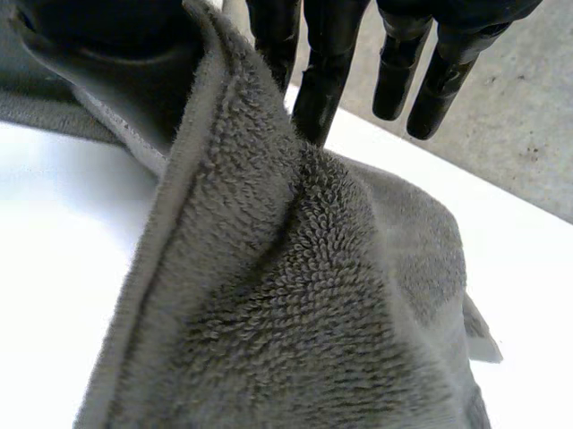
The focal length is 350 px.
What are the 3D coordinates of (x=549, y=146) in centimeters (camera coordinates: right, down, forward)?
(41.9, -10.4, 55.0)

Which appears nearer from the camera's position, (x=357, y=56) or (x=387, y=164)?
(x=387, y=164)

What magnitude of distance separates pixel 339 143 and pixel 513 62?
30.8 centimetres

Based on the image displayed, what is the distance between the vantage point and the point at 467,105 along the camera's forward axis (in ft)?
1.998

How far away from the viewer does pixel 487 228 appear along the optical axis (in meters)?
0.434

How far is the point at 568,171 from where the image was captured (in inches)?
21.34

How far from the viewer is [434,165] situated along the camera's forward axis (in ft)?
1.980

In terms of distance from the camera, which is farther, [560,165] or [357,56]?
[357,56]

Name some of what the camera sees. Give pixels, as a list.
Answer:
- towel [295,294]

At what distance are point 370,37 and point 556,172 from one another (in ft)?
1.333

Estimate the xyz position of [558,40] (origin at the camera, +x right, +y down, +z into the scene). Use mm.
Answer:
(405, -253, 516)

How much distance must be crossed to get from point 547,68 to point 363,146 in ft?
0.974

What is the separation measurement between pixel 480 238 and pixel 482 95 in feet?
1.035

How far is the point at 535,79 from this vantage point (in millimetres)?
542

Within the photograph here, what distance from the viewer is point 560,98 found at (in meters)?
0.529

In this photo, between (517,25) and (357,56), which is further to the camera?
(357,56)

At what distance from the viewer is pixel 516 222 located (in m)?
0.485

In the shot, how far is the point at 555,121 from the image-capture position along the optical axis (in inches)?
21.21
